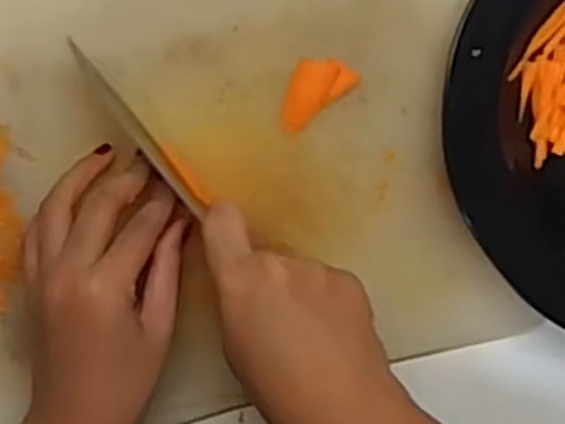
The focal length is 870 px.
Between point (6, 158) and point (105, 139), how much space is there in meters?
0.053

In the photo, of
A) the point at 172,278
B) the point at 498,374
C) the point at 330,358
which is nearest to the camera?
the point at 330,358

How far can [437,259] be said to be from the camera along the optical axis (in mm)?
442

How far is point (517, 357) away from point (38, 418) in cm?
24.3

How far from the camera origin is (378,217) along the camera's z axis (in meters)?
0.444

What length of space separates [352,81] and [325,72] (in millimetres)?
14

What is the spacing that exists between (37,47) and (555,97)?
25.7 cm

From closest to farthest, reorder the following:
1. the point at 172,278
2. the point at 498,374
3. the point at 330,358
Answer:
the point at 330,358 → the point at 172,278 → the point at 498,374

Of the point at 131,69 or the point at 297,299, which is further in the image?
the point at 131,69

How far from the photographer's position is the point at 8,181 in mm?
434

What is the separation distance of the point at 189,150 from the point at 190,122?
0.046 feet

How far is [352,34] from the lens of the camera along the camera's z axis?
43.7cm

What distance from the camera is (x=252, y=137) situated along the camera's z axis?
1.430 feet

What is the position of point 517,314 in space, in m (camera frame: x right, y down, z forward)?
(0.111, 0.049, 0.438)

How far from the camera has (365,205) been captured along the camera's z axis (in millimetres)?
443

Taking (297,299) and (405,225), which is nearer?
(297,299)

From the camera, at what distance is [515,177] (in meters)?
0.440

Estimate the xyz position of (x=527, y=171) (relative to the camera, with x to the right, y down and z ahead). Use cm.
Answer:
(11.8, -2.0, 44.2)

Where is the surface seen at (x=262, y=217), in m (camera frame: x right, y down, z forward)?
(-0.010, 0.003, 0.437)

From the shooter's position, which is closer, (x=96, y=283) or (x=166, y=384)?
(x=96, y=283)

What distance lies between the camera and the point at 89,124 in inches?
16.91

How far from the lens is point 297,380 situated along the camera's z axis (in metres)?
0.369

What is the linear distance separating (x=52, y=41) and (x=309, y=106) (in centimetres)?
13.4
